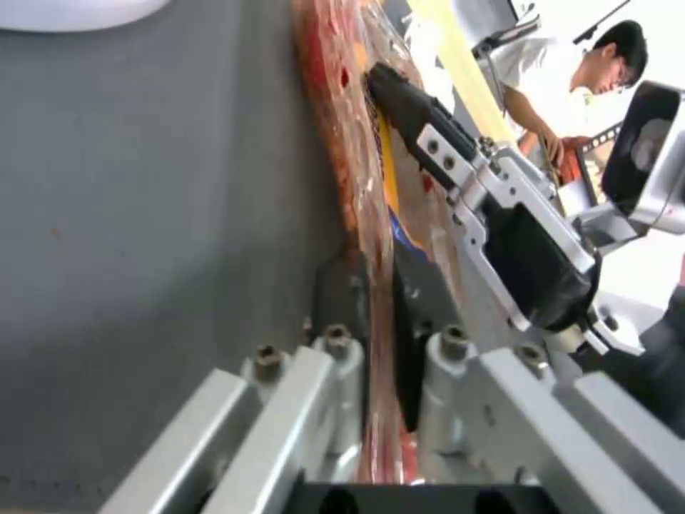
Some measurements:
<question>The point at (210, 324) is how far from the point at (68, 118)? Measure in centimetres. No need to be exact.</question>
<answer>approximately 6 centimetres</answer>
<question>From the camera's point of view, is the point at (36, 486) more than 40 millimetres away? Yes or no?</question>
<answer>yes</answer>
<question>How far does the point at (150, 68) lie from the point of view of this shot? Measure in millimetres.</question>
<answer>approximately 125 millimetres</answer>
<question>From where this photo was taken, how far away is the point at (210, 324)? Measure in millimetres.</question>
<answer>approximately 119 millimetres</answer>
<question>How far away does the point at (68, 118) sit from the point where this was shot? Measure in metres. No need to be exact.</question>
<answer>approximately 0.10 metres</answer>
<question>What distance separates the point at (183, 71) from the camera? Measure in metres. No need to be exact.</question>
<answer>approximately 0.14 metres</answer>
